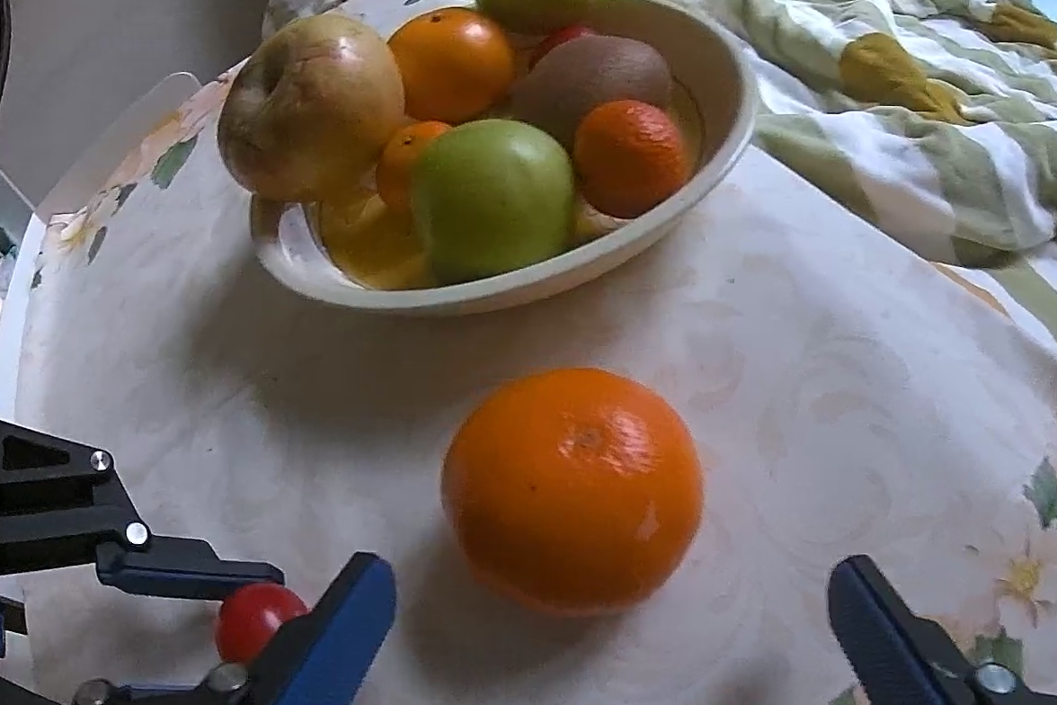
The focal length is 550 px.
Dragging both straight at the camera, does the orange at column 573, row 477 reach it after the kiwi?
no

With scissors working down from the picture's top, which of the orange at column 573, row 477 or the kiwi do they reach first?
the kiwi

